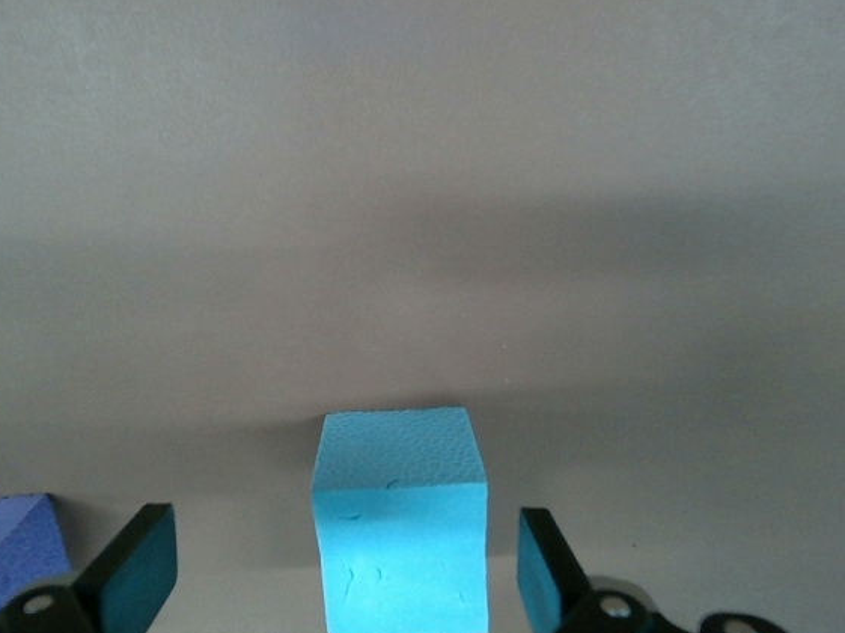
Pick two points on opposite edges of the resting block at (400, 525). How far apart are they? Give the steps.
Actual span ~ 5.7 cm
Edge pixels: (316, 529), (485, 521)
Span in pixels = sqrt((485 - 316)**2 + (529 - 521)**2) = 169 px
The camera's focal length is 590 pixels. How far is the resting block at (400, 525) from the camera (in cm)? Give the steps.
Depth = focal length * actual span / span in pixels = 590 * 5.7 / 169 = 19.9 cm
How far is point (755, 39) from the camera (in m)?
0.207
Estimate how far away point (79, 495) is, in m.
0.257
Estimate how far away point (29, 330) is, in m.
0.236
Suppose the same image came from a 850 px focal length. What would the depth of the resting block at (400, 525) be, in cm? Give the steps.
Depth = focal length * actual span / span in pixels = 850 * 5.7 / 169 = 28.7 cm
